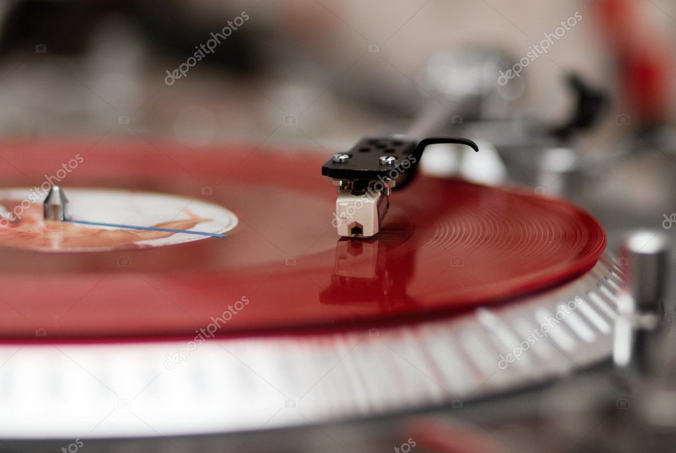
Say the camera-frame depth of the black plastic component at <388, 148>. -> Around 33.4 centimetres
